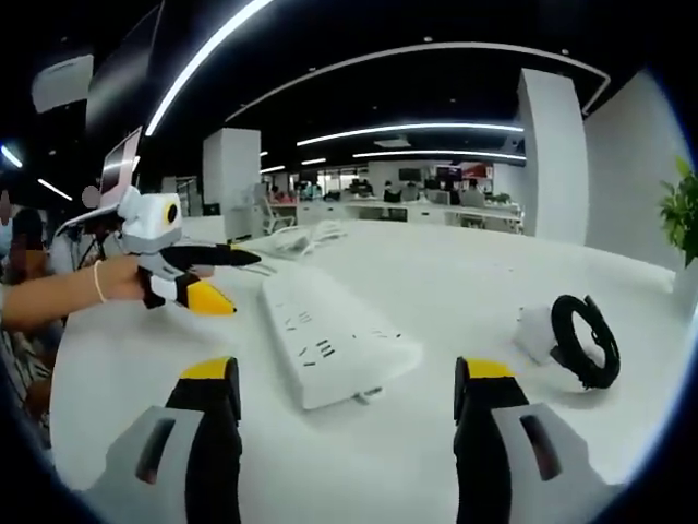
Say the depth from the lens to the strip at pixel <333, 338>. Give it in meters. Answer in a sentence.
The camera is 0.162 m from the strip at pixel <333, 338>.

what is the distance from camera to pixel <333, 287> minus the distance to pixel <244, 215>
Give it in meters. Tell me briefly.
Close to -4.028 m.

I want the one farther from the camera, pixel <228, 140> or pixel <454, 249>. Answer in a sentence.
Pixel <228, 140> is more distant.

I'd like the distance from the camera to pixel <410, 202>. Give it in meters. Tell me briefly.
Close to 2.930 m.

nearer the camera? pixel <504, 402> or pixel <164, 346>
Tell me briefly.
Going with pixel <504, 402>.

